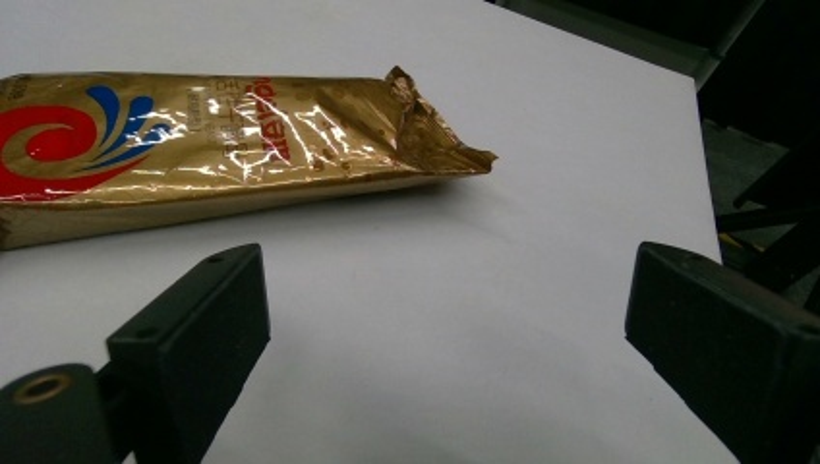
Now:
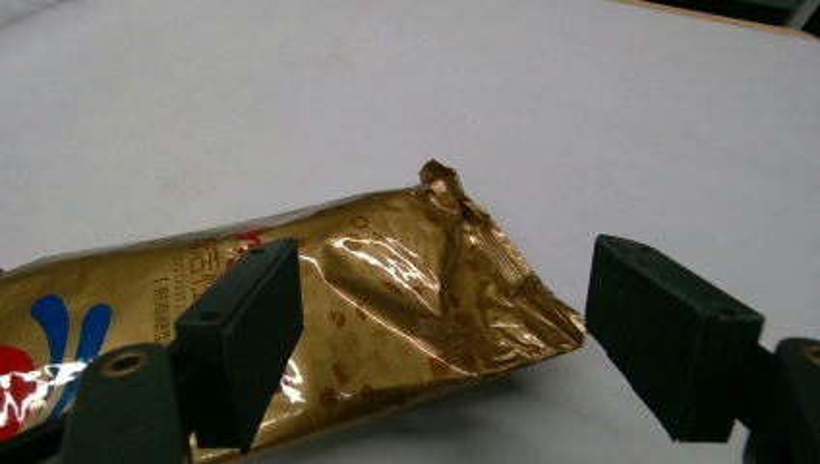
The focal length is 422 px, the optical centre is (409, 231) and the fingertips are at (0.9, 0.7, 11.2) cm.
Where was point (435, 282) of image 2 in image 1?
[393, 130]
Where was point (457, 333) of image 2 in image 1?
[409, 157]
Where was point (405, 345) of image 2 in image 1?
[374, 151]
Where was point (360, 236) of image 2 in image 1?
[343, 91]
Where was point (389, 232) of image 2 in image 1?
[364, 95]
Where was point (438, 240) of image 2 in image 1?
[399, 106]
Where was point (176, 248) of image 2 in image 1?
[203, 77]
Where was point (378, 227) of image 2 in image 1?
[356, 90]
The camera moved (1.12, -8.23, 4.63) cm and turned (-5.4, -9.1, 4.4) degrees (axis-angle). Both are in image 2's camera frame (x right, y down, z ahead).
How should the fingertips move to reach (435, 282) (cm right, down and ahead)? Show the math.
Match in image 1: (393, 130)
Lens distortion: small
With the camera's turn undone = (393, 130) rotated by (5.4, 9.1, -4.4) degrees = (451, 85)
Shift in y = 85 − 282 = -197 px
Pixels from centre = 85 − 231 = -146 px
Depth = (focal length × move down − pixels from centre × move ahead) / shift = (422 × (-8.23) − (-146) × 4.63) / (-197) = (-3473.06 − (-675.98)) / (-197) = -2797.08 / (-197) = 14.2 cm
Right of the camera = (x − centre x) × depth / focal length = (435 − 409) × 14.2 / 422 = 0.9 cm
Down from the camera = (y − centre y) × depth / focal length = (282 − 231) × 14.2 / 422 = 1.7 cm
Offset = (right, down, depth) − fingertips = (0.9, 1.7, 14.2) − (0.9, 0.7, 11.2) = (0.0, 1.0, 3.0) cm
Between the fingers? no
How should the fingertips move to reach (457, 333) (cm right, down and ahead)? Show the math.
Match in image 1: (409, 157)
Lens distortion: small
With the camera's turn undone = (409, 157) rotated by (5.4, 9.1, -4.4) degrees = (470, 112)
Shift in y = 112 − 333 = -221 px
Pixels from centre = 112 − 231 = -119 px
Depth = (focal length × move down − pixels from centre × move ahead) / shift = (422 × (-8.23) − (-119) × 4.63) / (-221) = (-3473.06 − (-550.97)) / (-221) = -2922.09 / (-221) = 13.2 cm
Right of the camera = (x − centre x) × depth / focal length = (457 − 409) × 13.2 / 422 = 1.5 cm
Down from the camera = (y − centre y) × depth / focal length = (333 − 231) × 13.2 / 422 = 3.2 cm
Offset = (right, down, depth) − fingertips = (1.5, 3.2, 13.2) − (0.9, 0.7, 11.2) = (0.6, 2.5, 2.0) cm
Between the fingers? no
